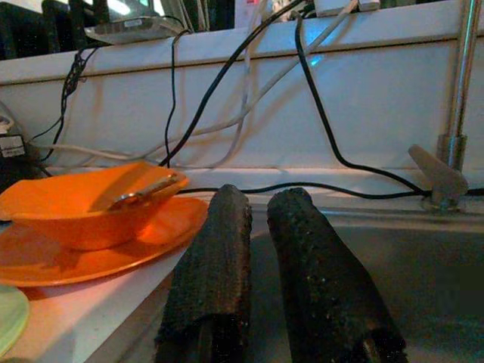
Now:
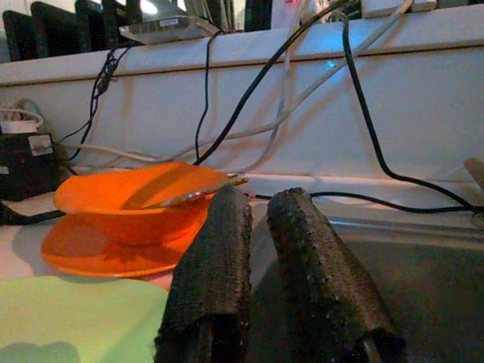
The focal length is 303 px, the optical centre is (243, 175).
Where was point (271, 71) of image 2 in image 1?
[232, 69]
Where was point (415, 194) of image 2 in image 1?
[370, 182]
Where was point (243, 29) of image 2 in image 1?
[207, 29]
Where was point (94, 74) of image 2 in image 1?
[64, 75]
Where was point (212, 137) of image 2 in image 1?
[181, 133]
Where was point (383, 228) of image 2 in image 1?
[340, 213]
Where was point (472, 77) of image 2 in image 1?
[415, 71]
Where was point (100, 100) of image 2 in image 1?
[70, 100]
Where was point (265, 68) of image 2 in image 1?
[225, 66]
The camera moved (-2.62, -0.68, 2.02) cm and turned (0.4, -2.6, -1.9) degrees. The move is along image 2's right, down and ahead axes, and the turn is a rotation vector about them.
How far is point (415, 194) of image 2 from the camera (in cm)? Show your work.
In image 1: (370, 182)
Lens distortion: small
Without the rotation = (370, 182) rotated by (-0.4, 2.6, 1.9) degrees = (386, 189)
Shift in x = 386 - 415 = -29 px
Pixels from centre = 386 - 243 = 143 px
Depth = (focal length * move right - pixels from centre * move ahead) / shift = (303 * (-2.62) - 143 * 2.02) / (-29) = (-793.86 - 288.86) / (-29) = -1082.72 / (-29) = 37.3 cm
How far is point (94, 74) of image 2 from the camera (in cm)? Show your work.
In image 1: (64, 75)
Lens distortion: small
Without the rotation = (64, 75) rotated by (-0.4, 2.6, 1.9) degrees = (86, 74)
Shift in x = 86 - 94 = -8 px, too small to triangulate
Estimated depth ~ 50.3 cm
